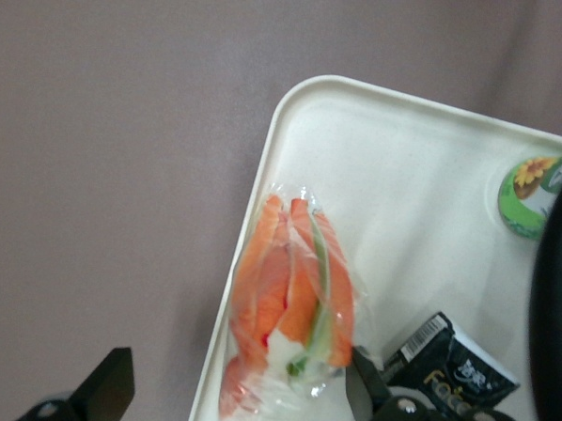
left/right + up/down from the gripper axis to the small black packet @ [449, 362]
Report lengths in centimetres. 11.2 centimetres right / 2.8 centimetres down
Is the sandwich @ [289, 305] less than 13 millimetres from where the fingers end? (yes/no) No
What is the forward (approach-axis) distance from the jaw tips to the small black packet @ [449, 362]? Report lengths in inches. 1.7 inches
